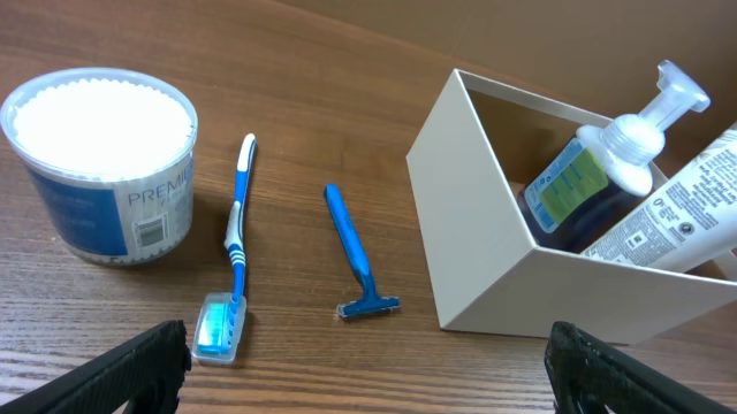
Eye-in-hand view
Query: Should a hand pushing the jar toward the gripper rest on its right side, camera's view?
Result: no
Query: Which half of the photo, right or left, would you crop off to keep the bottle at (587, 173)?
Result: left
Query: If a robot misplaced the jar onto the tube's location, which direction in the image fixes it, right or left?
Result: left
